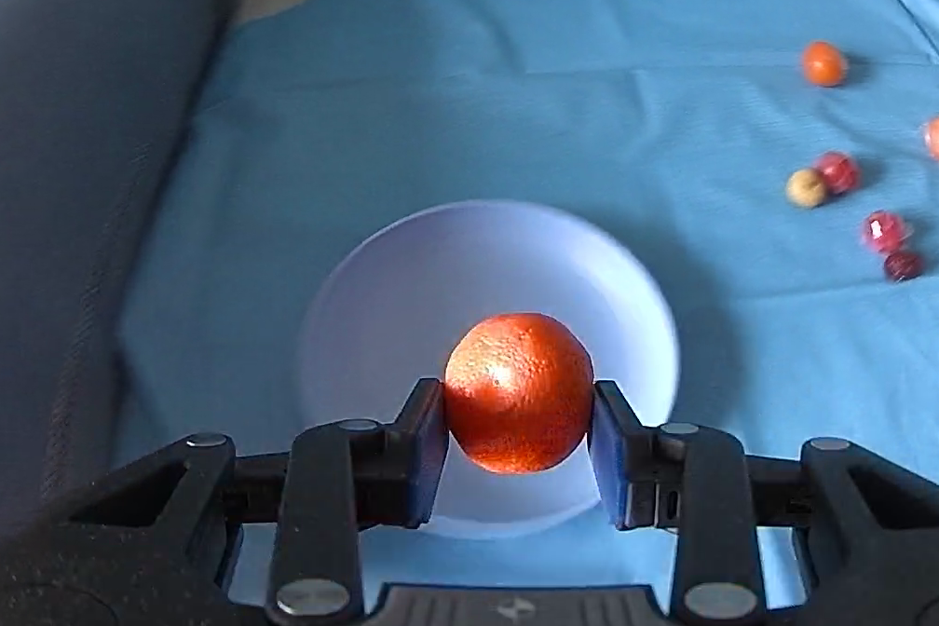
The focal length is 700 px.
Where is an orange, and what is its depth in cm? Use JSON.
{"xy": [518, 381], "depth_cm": 13.6}
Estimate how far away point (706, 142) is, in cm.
49.0
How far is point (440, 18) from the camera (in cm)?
56.8
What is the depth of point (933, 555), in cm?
6.1
